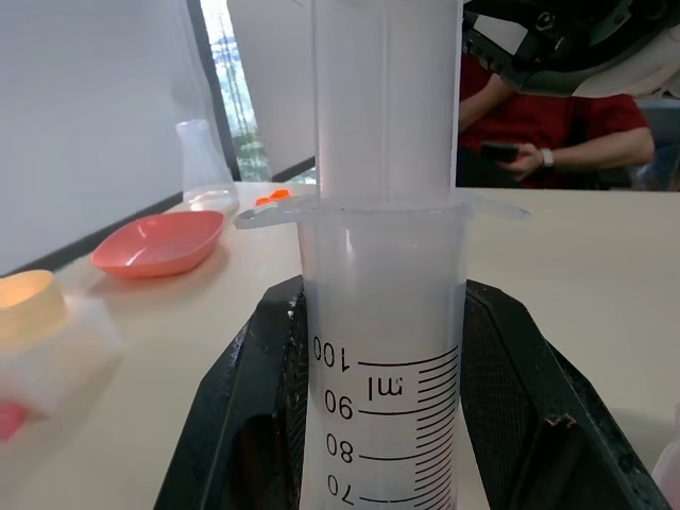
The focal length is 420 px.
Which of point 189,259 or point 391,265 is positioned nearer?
point 391,265

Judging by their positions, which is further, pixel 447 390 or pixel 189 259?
pixel 189 259

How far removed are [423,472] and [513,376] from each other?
3.5 centimetres

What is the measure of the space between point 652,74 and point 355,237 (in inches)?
4.95

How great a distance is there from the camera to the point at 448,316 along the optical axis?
81 millimetres

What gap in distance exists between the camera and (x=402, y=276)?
0.076m

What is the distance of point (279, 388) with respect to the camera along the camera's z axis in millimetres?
63

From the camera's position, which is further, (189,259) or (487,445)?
(189,259)

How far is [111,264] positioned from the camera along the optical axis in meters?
0.511

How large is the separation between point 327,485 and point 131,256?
53.0 cm

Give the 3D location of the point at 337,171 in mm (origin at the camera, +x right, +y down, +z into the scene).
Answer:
(-1, -16, 79)

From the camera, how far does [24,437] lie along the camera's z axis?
284 mm

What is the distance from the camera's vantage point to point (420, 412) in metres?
0.082

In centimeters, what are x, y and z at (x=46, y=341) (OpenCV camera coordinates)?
(-23.1, 6.6, 32.4)

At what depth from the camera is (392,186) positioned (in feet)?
0.252

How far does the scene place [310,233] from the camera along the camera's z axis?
0.082m

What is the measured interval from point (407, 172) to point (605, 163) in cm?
116.2

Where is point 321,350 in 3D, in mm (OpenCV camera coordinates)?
(-4, 19, 84)

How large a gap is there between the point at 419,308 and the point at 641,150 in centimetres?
120.8

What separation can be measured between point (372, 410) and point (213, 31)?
104.8cm

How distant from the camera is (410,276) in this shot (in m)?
0.076
